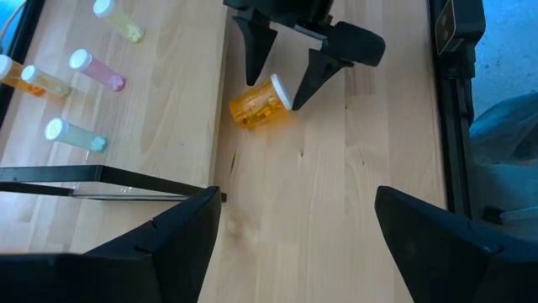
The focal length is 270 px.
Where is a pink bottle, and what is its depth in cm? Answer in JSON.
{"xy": [85, 63], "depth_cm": 32.3}
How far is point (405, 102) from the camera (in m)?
0.307
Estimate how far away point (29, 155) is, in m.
0.460
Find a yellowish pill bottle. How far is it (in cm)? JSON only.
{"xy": [264, 102], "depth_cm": 31.4}
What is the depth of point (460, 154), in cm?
27.5
